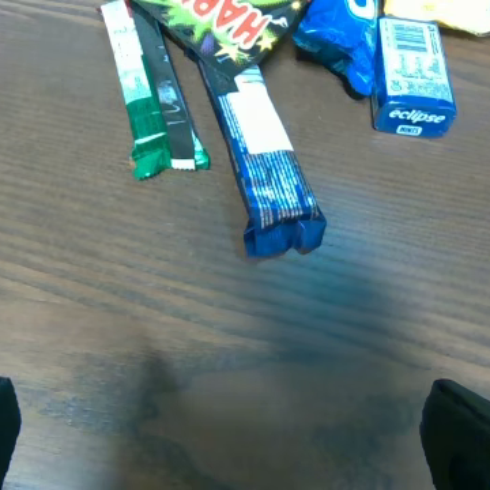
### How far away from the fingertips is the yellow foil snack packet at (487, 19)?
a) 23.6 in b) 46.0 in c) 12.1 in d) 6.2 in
c

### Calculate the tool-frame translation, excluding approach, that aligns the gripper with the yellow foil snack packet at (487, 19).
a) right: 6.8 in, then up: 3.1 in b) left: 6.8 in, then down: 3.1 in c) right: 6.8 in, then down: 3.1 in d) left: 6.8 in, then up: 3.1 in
a

